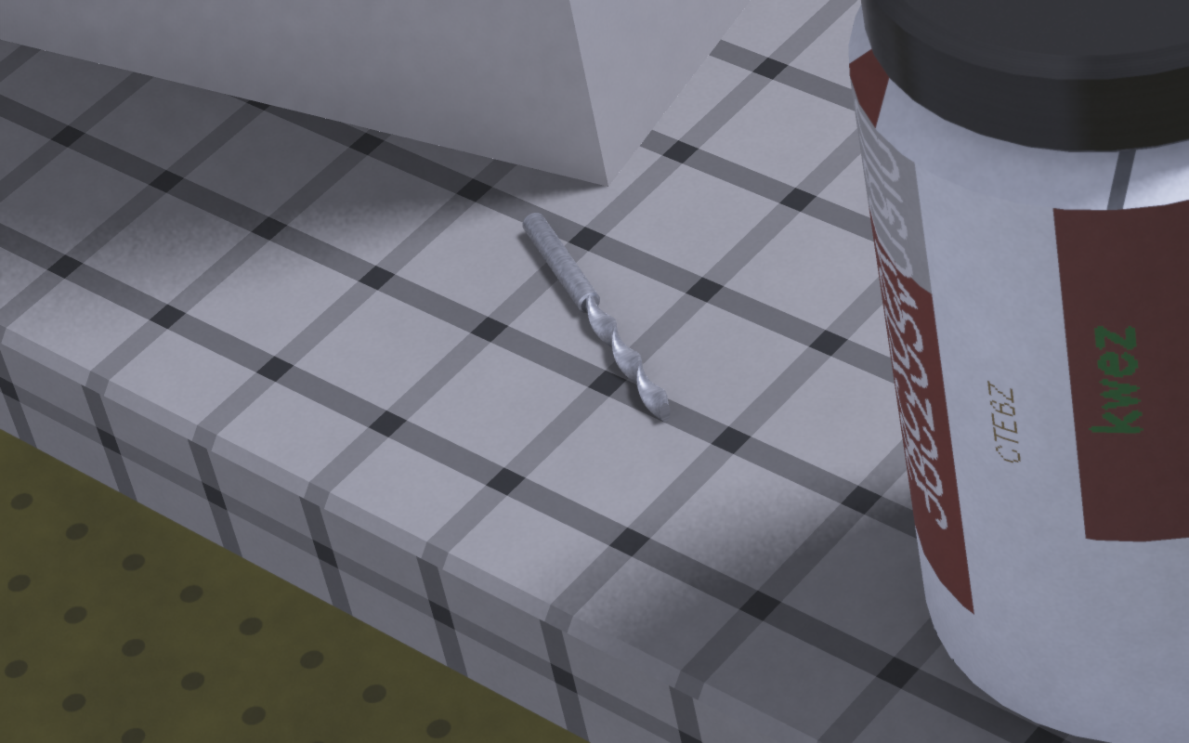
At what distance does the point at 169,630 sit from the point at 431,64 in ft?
4.043

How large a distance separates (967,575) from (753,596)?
0.053 meters

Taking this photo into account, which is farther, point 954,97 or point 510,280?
point 510,280

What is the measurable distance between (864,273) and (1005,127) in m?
0.157

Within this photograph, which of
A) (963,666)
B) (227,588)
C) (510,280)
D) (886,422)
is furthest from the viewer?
(227,588)

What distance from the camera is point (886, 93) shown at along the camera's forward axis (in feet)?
1.482

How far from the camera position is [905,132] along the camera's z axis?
0.447 m

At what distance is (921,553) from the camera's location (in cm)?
51.7

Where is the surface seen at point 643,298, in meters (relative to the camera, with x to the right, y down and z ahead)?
(0.008, -0.012, 0.594)

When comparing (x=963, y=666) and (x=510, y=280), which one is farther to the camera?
(x=510, y=280)

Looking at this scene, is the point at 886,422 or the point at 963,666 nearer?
the point at 963,666

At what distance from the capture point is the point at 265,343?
60.1 cm

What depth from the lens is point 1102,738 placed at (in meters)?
0.503

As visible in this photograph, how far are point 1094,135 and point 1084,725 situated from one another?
107 mm

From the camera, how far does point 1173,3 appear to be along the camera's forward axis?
42.8 centimetres

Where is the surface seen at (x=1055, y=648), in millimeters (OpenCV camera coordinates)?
(63, 38, 493)

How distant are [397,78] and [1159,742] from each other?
0.196 m

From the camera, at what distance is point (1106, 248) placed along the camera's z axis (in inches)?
17.24

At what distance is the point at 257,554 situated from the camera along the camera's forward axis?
601mm

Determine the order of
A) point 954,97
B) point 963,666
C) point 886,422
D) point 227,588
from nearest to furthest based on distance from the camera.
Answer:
point 954,97 → point 963,666 → point 886,422 → point 227,588

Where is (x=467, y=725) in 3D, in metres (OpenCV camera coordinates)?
(-0.061, 0.171, 1.742)

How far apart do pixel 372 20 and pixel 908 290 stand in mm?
177

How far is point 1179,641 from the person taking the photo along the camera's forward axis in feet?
1.594
